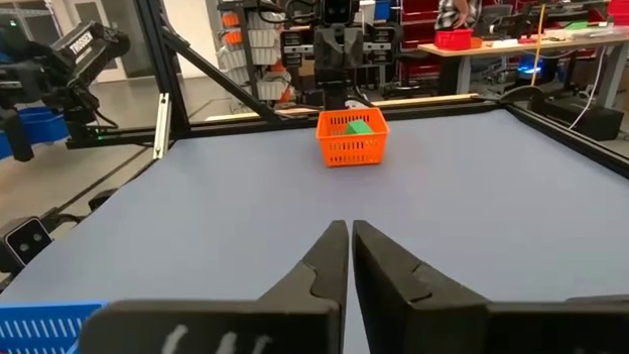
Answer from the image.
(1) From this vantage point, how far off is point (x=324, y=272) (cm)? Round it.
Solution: 7 centimeters.
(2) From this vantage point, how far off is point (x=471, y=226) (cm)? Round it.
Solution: 36 centimeters.
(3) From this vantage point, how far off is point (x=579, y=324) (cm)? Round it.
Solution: 3 centimeters.
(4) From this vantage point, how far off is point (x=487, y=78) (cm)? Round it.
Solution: 285 centimeters.
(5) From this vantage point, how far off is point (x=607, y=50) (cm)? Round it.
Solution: 233 centimeters.
